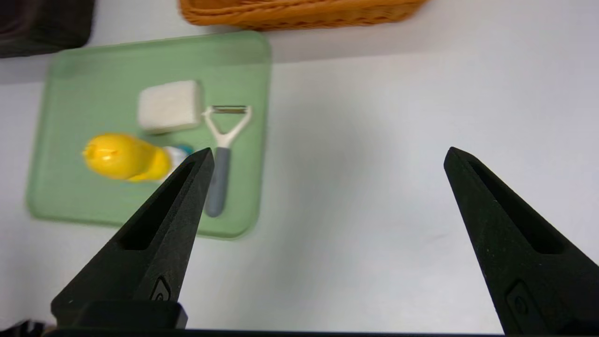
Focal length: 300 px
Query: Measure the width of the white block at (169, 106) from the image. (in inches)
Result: I'd say 2.5 in.
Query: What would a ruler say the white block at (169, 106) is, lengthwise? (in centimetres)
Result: I'd say 8.8 cm.
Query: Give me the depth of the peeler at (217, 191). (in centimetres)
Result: I'd say 36.5 cm.
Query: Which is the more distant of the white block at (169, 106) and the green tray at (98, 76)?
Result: The green tray is the more distant one.
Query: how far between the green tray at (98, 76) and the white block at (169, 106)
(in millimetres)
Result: roughly 174 mm
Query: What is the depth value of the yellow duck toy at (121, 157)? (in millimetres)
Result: That's 302 mm.
